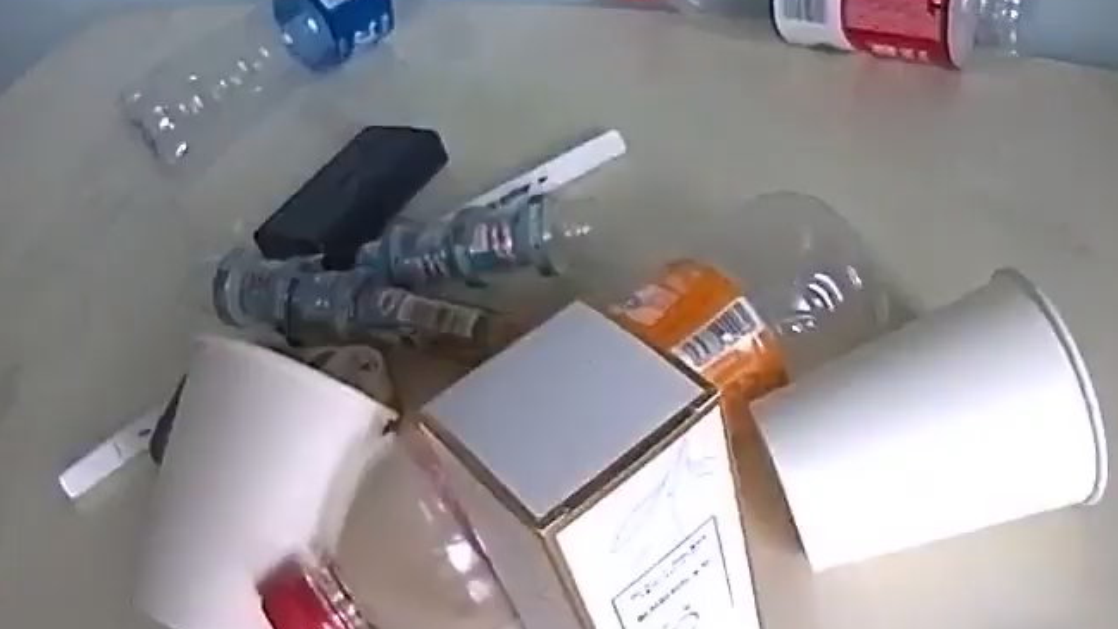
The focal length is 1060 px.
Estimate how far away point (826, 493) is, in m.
0.275
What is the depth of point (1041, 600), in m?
0.286
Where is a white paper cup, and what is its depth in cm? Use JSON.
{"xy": [960, 421], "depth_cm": 26.9}
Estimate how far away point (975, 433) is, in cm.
26.9
